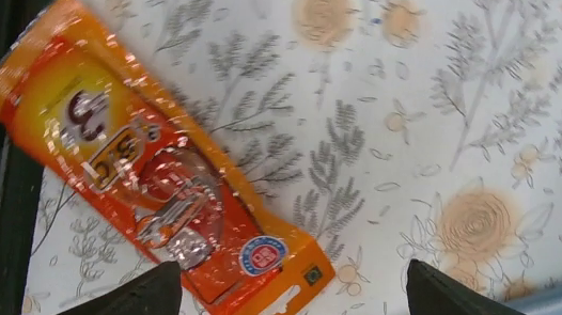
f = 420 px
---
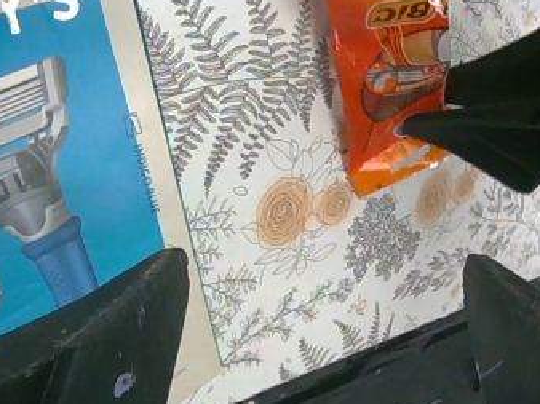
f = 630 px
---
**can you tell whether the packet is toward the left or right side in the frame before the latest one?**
Left.

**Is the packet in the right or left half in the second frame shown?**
Right.

